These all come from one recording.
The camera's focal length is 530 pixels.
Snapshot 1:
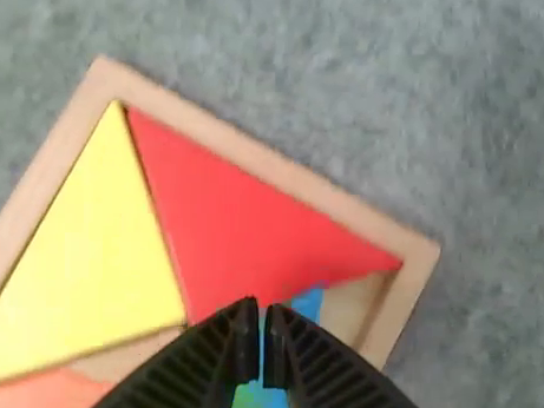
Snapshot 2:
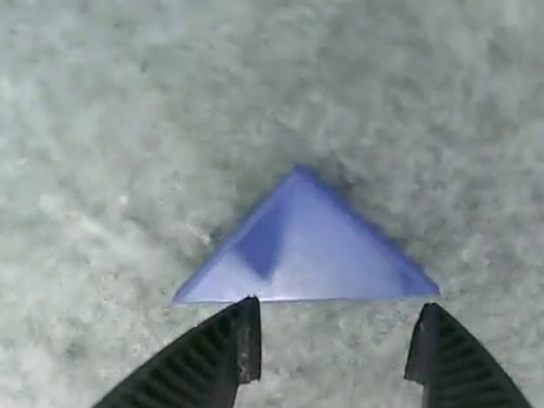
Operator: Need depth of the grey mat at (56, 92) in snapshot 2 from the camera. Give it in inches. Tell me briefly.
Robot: Roughly 5.0 inches from the viewpoint.
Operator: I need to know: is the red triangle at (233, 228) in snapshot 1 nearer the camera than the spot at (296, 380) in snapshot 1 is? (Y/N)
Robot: N
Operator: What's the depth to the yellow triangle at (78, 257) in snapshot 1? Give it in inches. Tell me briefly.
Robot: 6.2 inches from the camera.
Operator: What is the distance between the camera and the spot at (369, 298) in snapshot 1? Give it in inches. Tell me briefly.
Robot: About 6.8 inches from the camera.
